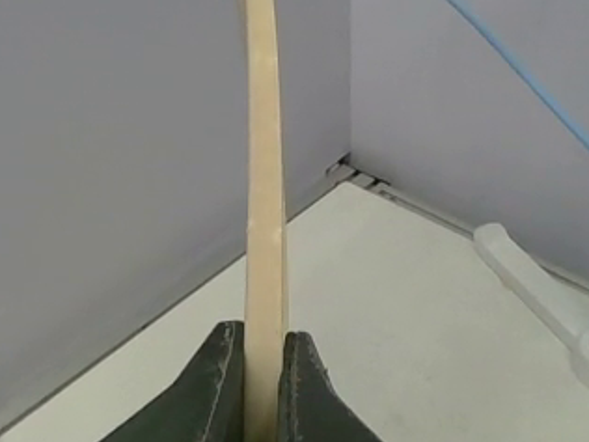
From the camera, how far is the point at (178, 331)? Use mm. 696
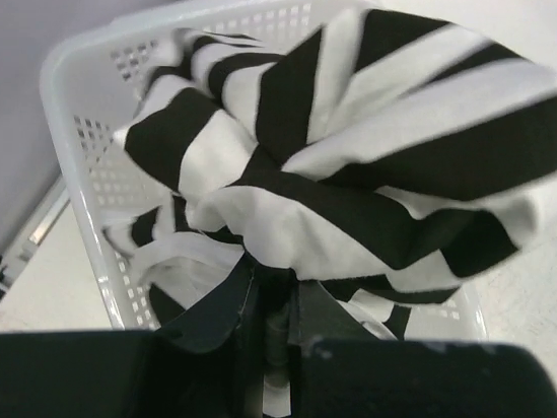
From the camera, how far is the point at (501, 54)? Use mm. 95
